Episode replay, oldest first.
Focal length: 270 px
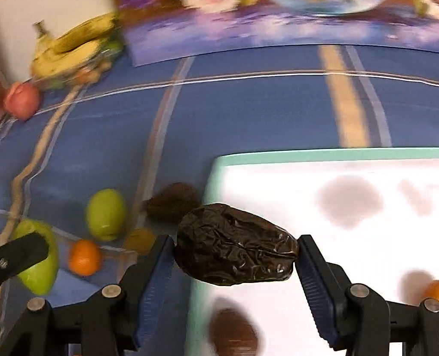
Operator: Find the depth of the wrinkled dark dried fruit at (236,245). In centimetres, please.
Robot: 9.4 cm
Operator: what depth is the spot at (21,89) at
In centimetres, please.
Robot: 39.5 cm
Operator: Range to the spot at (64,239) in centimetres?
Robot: 25.4 cm
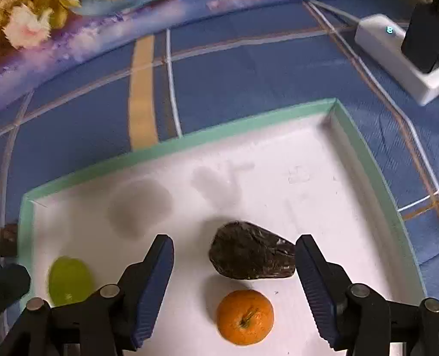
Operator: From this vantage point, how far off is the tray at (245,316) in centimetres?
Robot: 13.2 cm
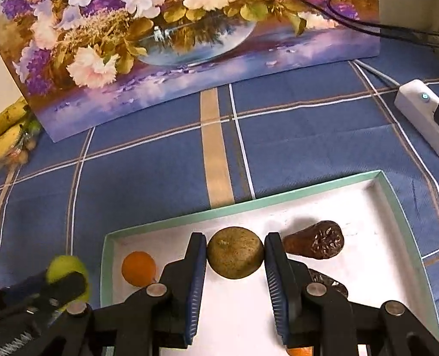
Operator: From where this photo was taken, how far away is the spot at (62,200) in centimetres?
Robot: 33.2 cm
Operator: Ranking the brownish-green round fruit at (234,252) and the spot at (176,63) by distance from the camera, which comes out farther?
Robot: the spot at (176,63)
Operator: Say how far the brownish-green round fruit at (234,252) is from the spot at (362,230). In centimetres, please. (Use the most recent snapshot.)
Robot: 16.9 cm
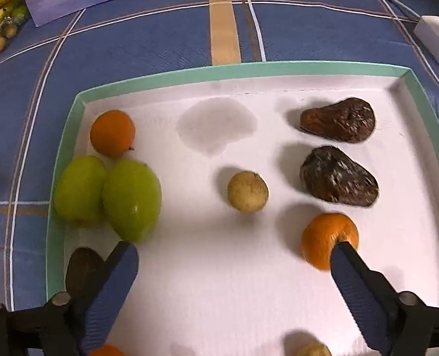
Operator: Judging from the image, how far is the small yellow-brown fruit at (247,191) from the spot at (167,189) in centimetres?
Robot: 5.9 cm
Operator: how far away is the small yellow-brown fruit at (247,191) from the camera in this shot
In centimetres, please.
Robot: 15.3 cm
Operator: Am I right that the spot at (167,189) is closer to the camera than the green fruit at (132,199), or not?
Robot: no
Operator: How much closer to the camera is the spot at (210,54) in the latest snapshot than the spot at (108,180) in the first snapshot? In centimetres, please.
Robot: 6.3 cm
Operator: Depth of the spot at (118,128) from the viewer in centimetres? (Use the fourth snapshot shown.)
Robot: 17.4 cm
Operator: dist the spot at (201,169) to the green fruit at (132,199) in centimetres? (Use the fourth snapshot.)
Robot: 5.5 cm
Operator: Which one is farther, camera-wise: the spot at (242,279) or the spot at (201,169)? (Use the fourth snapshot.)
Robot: the spot at (201,169)
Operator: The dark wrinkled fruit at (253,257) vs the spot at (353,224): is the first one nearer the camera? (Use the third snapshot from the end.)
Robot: yes
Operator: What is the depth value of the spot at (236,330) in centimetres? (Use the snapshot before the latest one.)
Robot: 20.4 cm
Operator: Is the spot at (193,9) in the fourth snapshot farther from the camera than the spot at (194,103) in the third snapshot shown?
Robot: no
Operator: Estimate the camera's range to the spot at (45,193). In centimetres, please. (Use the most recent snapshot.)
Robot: 19.1 cm
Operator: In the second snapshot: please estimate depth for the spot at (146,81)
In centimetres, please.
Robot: 25.8 cm
